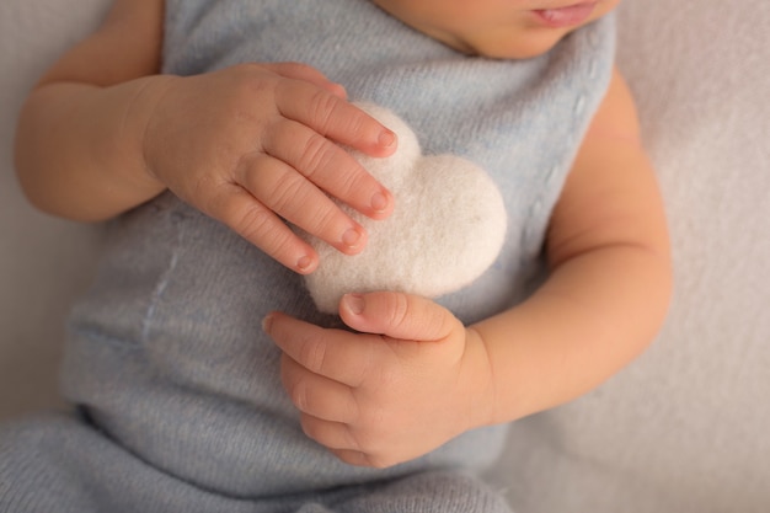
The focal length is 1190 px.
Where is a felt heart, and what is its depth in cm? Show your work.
Position in the image: (416, 226)
Endpoints: (317, 305), (485, 172)
Span in the image = √((485 − 317)² + (305 − 172)²) = 214 px
Physical span ≈ 5.6 cm
Depth = focal length × physical span ÷ span in the image = 1190 × 5.6 ÷ 214 = 31.1 cm
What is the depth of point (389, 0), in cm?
37.4
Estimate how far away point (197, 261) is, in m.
0.370
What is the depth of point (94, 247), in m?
0.457
